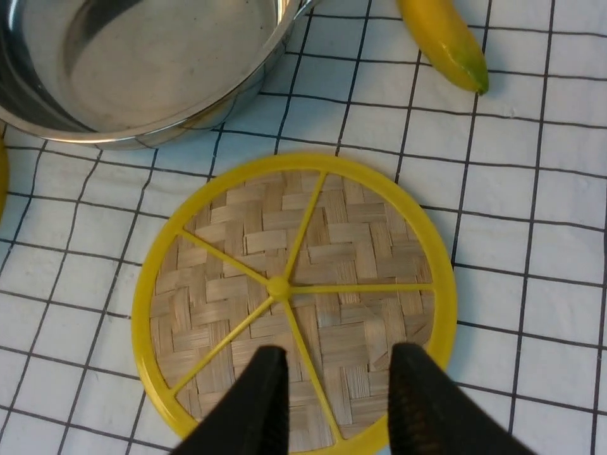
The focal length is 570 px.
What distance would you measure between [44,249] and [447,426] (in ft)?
1.44

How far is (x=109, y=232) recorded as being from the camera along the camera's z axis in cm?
45.1

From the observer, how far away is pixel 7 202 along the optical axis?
480mm

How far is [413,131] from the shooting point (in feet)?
1.42

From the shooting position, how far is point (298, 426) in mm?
350

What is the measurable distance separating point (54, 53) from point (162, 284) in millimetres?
250

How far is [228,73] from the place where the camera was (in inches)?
18.81

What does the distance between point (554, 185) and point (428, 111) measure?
0.350 feet

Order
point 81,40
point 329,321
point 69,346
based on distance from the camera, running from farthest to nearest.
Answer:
point 81,40 > point 69,346 > point 329,321

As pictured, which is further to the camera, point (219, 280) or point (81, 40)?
point (81, 40)

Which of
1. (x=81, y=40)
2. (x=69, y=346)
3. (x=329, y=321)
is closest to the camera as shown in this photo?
(x=329, y=321)

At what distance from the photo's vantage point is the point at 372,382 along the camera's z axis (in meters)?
0.35

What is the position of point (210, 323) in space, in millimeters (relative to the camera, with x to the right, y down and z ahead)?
(-62, 64, 381)

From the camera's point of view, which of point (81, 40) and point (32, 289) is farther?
point (81, 40)

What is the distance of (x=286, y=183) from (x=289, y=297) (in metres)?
0.09

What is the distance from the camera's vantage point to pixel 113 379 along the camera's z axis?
0.41 metres

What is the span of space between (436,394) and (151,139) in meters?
0.36

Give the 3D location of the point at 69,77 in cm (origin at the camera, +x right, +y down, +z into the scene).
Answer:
(-20.3, -13.0, 50.7)

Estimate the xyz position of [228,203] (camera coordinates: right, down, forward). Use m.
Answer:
(-0.055, -0.017, 0.419)

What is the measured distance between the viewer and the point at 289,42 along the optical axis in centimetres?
48.2

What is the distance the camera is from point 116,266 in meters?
0.44

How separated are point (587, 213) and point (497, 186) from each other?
62 mm

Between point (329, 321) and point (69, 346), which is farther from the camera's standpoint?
point (69, 346)
